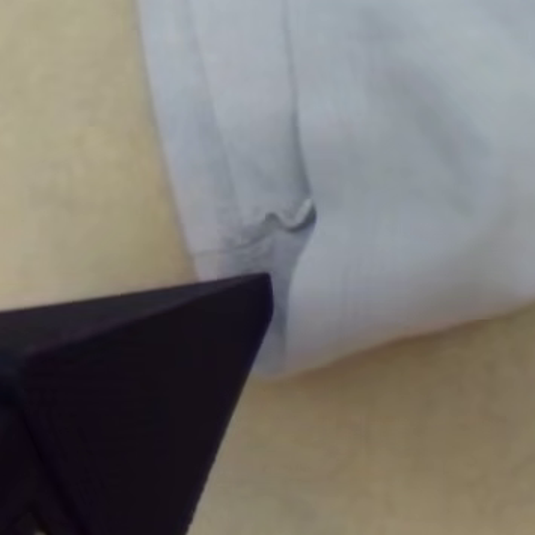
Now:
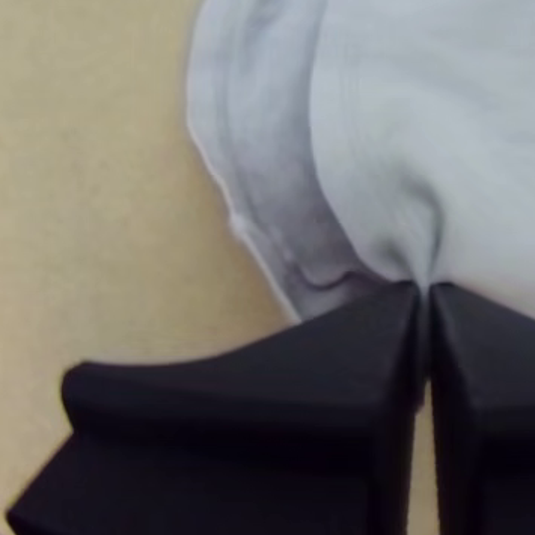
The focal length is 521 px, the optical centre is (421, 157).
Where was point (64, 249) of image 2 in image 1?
[15, 190]
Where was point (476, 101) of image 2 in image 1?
out of view
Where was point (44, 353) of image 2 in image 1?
hidden
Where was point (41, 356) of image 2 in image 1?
hidden
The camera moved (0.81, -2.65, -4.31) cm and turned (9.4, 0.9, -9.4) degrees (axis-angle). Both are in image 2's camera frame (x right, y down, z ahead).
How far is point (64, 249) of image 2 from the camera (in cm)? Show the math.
Same point in image 1: (15, 190)
Lens distortion: too large to triangulate
Depth by eye ≈ 16.7 cm
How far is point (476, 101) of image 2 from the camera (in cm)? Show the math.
Same point in image 1: out of view, so can't triangulate
Depth by eye ≈ 23.1 cm
